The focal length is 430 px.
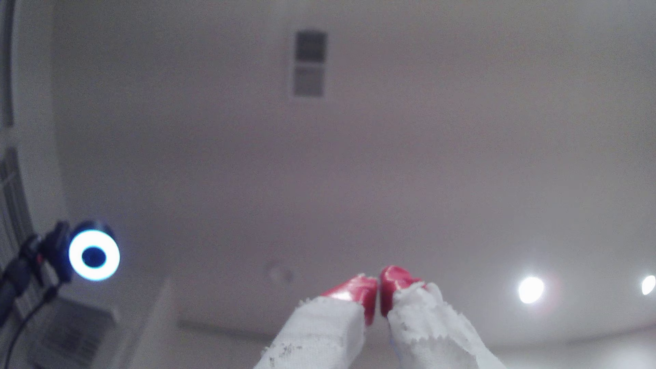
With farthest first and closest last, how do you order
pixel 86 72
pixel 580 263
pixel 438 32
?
pixel 580 263 → pixel 86 72 → pixel 438 32

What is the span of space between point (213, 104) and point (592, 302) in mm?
2826

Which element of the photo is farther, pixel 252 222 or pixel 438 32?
pixel 252 222

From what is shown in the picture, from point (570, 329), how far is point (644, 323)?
940 mm

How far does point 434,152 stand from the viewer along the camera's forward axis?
6.993ft

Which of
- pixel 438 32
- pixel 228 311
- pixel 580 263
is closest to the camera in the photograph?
pixel 438 32

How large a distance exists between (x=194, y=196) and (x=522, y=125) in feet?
6.17

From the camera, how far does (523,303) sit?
2.49m

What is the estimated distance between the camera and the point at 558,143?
2.03 m

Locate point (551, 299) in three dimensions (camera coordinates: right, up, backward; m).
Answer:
(1.398, -0.722, -2.460)

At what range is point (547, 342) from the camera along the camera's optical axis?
8.613 feet

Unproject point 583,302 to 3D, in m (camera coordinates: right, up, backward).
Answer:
(1.705, -0.782, -2.460)

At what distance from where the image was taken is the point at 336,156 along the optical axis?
218.5cm

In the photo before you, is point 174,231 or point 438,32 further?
point 174,231

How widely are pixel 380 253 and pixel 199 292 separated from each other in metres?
1.26

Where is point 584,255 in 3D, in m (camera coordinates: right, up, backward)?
(1.560, -0.407, -2.306)

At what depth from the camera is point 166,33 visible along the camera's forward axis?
6.406ft

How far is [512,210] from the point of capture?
2.22m

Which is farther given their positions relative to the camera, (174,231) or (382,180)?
(174,231)

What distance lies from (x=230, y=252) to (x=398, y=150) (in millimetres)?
1195

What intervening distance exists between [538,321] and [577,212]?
2.842 feet

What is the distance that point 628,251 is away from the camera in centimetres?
226.9

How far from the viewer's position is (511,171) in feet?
6.99
